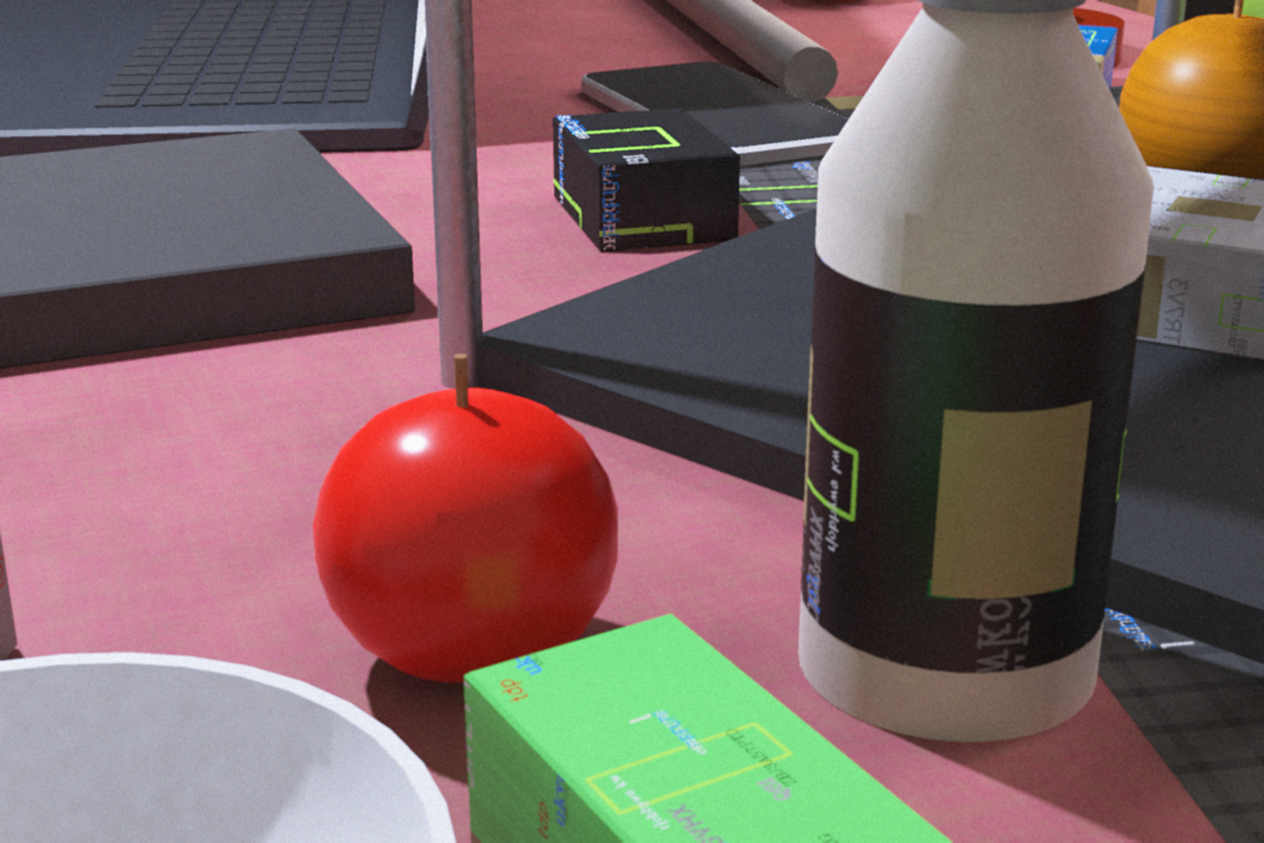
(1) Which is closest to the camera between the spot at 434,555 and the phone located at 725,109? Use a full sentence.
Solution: In the depth comparison of the spot at 434,555 and the phone located at 725,109, the closer one is the spot at 434,555.
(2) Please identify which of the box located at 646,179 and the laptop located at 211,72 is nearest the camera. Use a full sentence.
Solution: Between the laptop located at 211,72 and the box located at 646,179, the nearer to the camera turns out to be the box.
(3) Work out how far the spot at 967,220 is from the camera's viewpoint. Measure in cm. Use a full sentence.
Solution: The estimated depth of the spot at 967,220 from the camera is 31 cm.
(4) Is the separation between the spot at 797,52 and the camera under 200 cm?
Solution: yes
